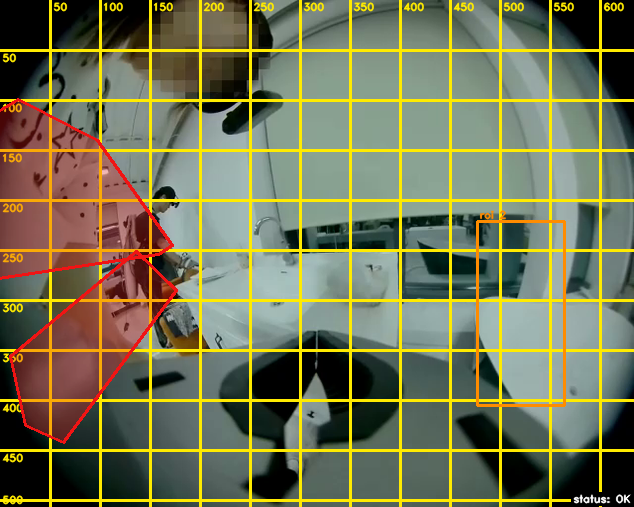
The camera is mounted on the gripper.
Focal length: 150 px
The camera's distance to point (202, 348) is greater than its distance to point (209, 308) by 455 mm.
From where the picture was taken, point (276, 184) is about 962 mm away.
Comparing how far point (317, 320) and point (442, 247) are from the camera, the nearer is point (317, 320).
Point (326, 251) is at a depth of 1567 mm.
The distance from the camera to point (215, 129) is 871 mm.
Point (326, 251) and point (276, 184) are 840 mm apart.
